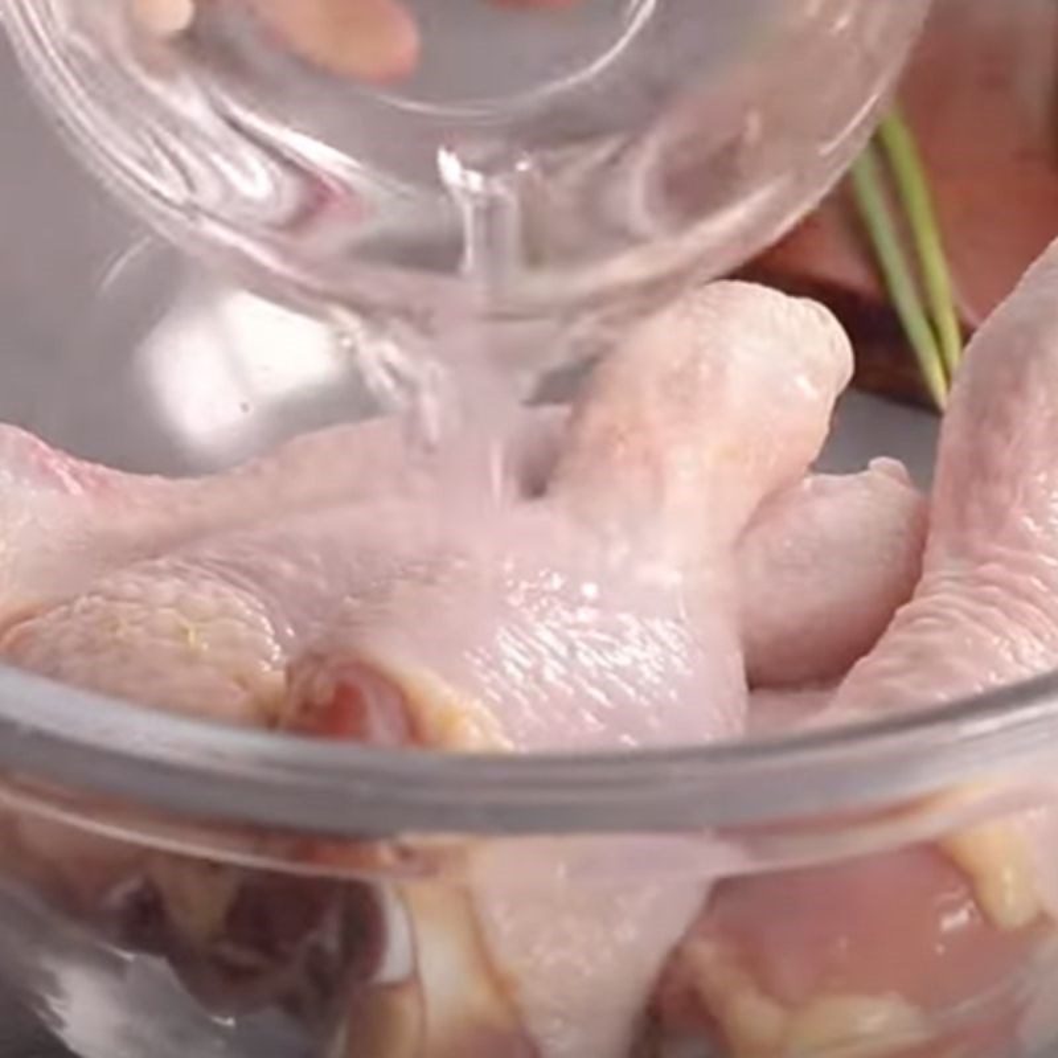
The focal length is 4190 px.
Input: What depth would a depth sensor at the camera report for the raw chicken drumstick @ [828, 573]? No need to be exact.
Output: It's roughly 29 inches from the lens.
